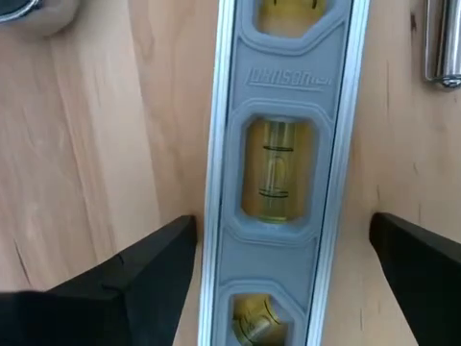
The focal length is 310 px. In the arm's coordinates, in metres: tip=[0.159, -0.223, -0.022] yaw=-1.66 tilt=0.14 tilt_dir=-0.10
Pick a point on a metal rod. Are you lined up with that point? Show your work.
Metal rod: at (449, 43)
Going straight down, the gripper lands at: (288, 230)
Gap right in the picture ≈ 0.041 m
Gap up in the picture ≈ 0.059 m
Picture right, in the arm's axes = (cos(yaw), sin(yaw)) = (cos(-1.66), sin(-1.66)) = (-0.089, -0.996)
Picture up, in the arm's axes = (-sin(yaw), cos(yaw)) = (0.996, -0.089)
Move = gap right × picture right + gap up × picture up = 0.041 × (-0.089, -0.996) + 0.059 × (0.996, -0.089) = (0.055, -0.046) m
New position = tip + move = (0.159, -0.223) + (0.055, -0.046) = (0.214, -0.269) m
Length of the move = √(0.055² + (-0.046)²) = 0.072 m
Lined up (within 0.02 m)? 0.072 ≥ 0.02, so no
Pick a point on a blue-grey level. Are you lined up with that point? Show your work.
Blue-grey level: at (281, 173)
Going straight down, the gripper lands at: (288, 230)
Gap right in the picture ≈ -0.004 m
Gap up in the picture ≈ 0.025 m
Picture right, in the arm's axes = (cos(yaw), sin(yaw)) = (cos(-1.66), sin(-1.66)) = (-0.089, -0.996)
Picture up, in the arm's axes = (-sin(yaw), cos(yaw)) = (0.996, -0.089)
Move = gap right × picture right + gap up × picture up = -0.004 × (-0.089, -0.996) + 0.025 × (0.996, -0.089) = (0.025, 0.002) m
New position = tip + move = (0.159, -0.223) + (0.025, 0.002) = (0.184, -0.221) m
Length of the move = √(0.025² + 0.002²) = 0.025 m
Lined up (within 0.02 m)? 0.025 ≥ 0.02, so no
